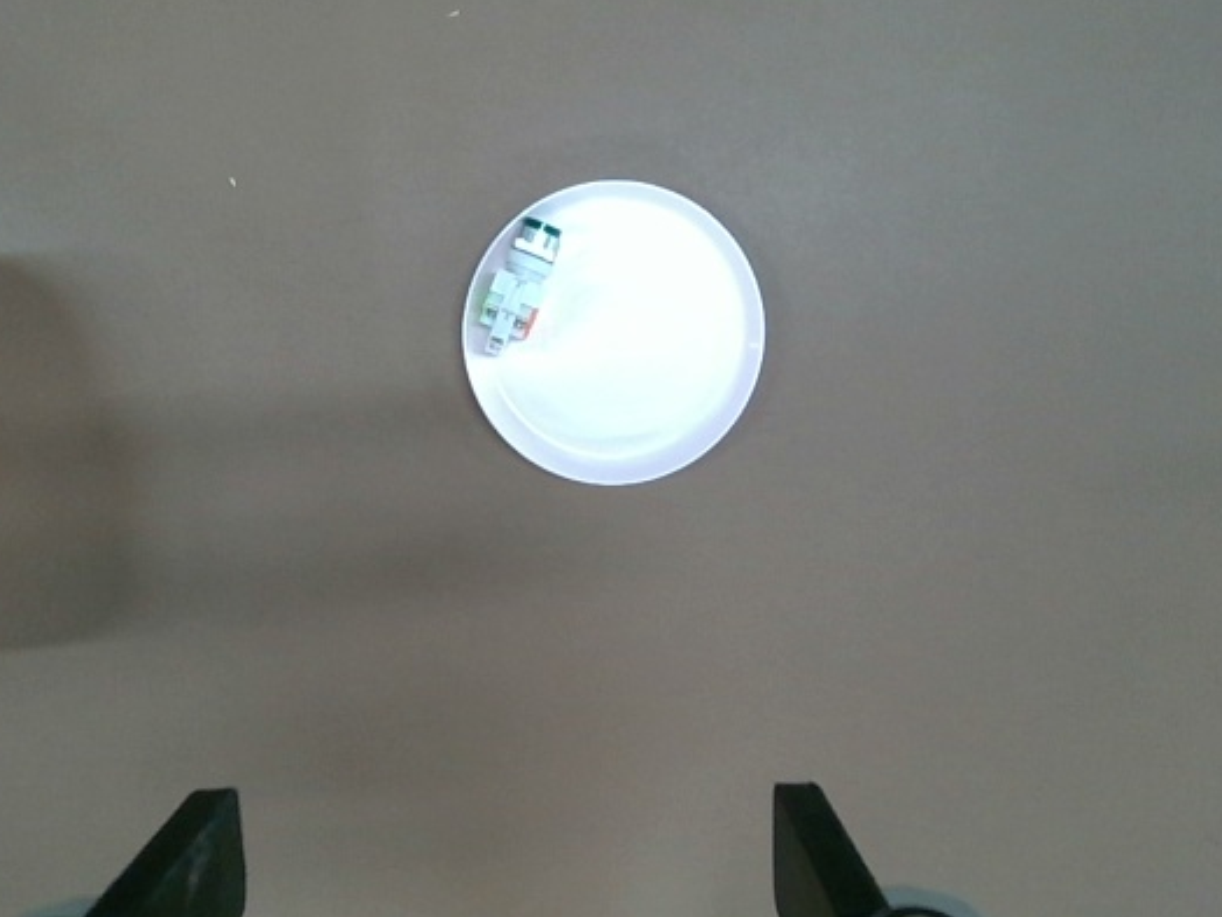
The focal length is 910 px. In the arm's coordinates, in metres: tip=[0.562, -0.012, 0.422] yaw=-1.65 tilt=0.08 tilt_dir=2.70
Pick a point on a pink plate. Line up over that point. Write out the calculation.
Pink plate: pixel (644, 353)
Spot straight below the gripper: (562, 443)
Error right in the image: about 0.053 m
Error up in the image: about 0.056 m
Image right, in the arm's axes = (cos(yaw), sin(yaw)) = (cos(-1.65), sin(-1.65)) = (-0.079, -0.997)
Image up, in the arm's axes = (-sin(yaw), cos(yaw)) = (0.997, -0.079)
Move = error right * image right + error up * image up = 0.053 * (-0.079, -0.997) + 0.056 * (0.997, -0.079) = (0.052, -0.057) m
Target = tip + move = (0.562, -0.012) + (0.052, -0.057) = (0.614, -0.069) m
Length of the move = sqrt(0.052^2 + (-0.057)^2) = 0.077 m
Lined up already (within 0.02 m)? 0.077 >= 0.02, so no
